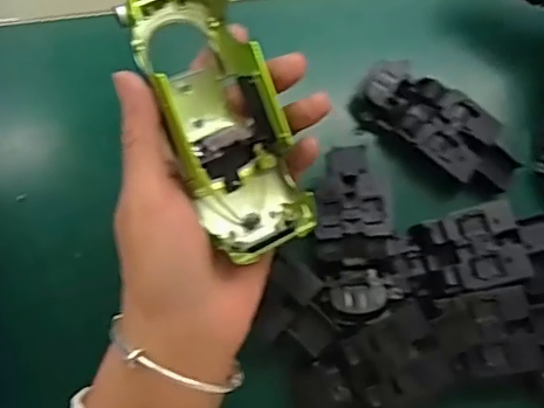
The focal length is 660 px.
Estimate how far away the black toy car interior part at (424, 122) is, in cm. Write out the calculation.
Opposite edges: (361, 81), (515, 171)
Physical size ≈ 10.4 cm
Size in the image = √((515 - 361)² + (171 - 81)²) = 178 px
Depth = focal length · physical size / size in the image = 660 · 10.4 / 178 = 38.6 cm
